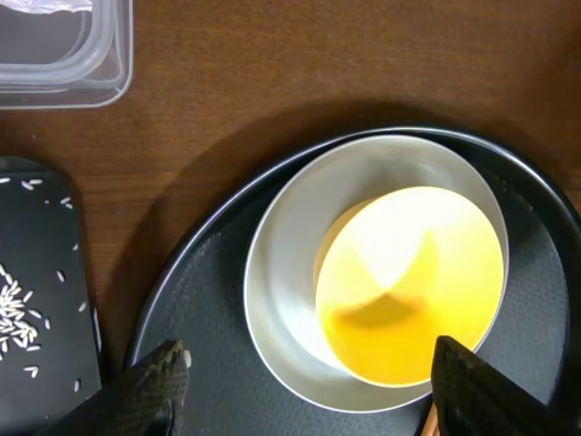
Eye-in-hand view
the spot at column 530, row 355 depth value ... 13 in
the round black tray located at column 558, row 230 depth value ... 12 in
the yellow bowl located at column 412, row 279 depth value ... 11 in
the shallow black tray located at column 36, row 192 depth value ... 9 in
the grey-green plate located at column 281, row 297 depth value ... 10 in
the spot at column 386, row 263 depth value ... 11 in
